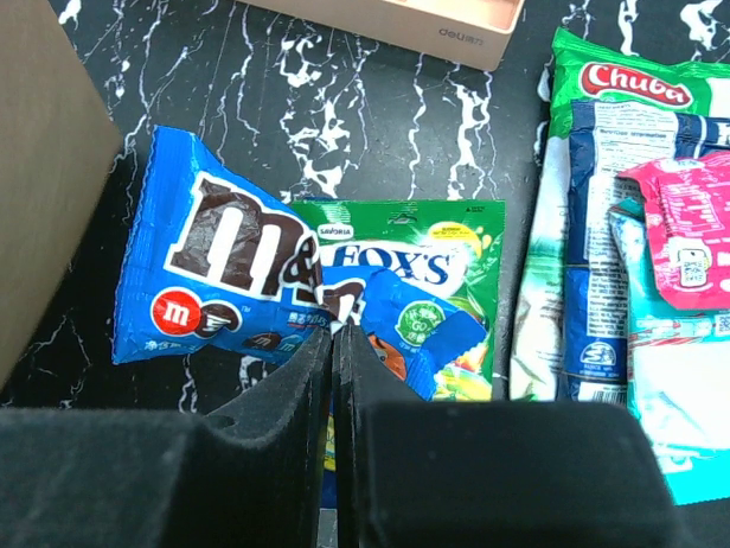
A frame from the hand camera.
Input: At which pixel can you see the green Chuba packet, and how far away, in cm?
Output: [645, 88], 30.5 centimeters
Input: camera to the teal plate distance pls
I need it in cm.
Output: There isn't a teal plate in this view.
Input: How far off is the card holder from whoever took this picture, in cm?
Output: I'd need a view that shows the card holder, and this one doesn't.
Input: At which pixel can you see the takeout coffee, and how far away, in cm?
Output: I can't answer that: there isn't a takeout coffee in the photo.
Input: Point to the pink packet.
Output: [692, 230]
